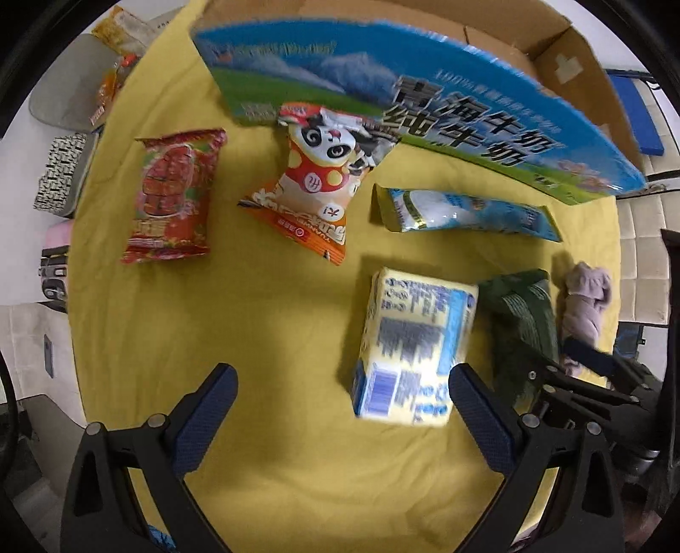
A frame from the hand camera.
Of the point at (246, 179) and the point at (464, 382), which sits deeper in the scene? The point at (246, 179).
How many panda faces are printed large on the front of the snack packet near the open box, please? Just one.
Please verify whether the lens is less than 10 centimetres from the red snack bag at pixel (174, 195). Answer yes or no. No.
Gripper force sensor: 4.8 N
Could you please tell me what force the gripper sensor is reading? 4.8 N.
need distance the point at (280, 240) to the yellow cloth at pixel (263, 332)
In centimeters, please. 5.6 centimetres.
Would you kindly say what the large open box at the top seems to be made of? Cardboard.
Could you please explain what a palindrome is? A palindrome is a word or phrase that reads the same forwards and backwards, such as "level".
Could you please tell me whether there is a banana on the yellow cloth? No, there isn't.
